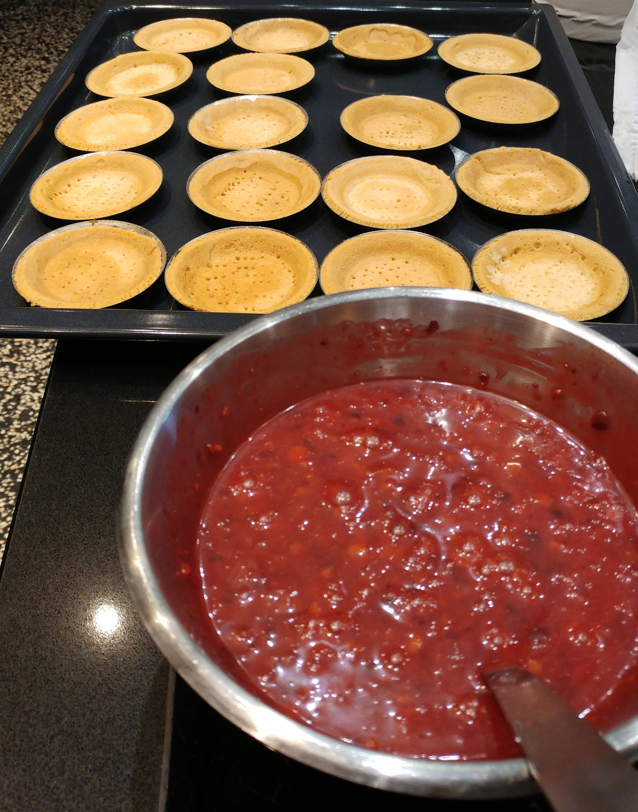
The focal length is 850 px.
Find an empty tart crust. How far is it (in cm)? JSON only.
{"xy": [552, 273], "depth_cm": 55.4}
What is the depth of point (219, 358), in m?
0.368
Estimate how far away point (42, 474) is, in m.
0.459
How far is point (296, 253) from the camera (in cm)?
55.3
